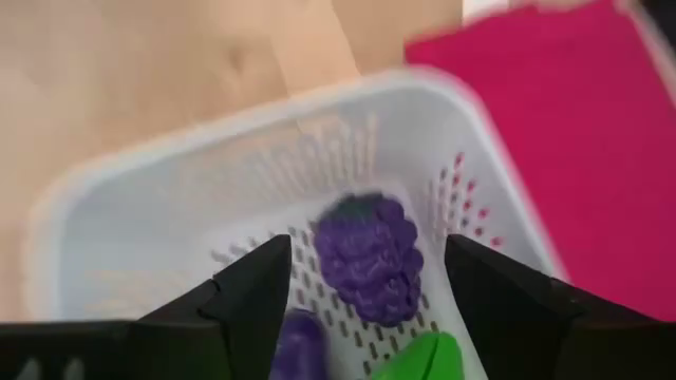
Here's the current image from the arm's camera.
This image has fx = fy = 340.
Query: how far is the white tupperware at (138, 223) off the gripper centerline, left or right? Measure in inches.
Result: 3.7 in to the left
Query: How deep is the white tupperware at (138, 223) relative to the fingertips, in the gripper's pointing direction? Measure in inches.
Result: 1.2 in
